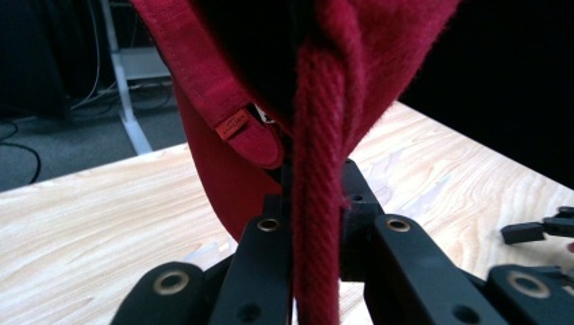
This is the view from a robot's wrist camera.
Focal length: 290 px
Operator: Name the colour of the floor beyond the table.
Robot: Dark grey
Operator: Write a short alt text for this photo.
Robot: A red fabric item hangs in front of a black gripper above a light wooden surface.
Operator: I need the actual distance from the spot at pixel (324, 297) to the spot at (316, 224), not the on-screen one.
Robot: Roughly 1.7 centimeters in a straight line.
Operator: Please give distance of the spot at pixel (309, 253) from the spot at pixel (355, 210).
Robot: roughly 2.2 centimeters
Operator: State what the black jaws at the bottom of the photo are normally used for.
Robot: They are used for gripping and holding objects.
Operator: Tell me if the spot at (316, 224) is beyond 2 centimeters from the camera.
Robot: Yep.
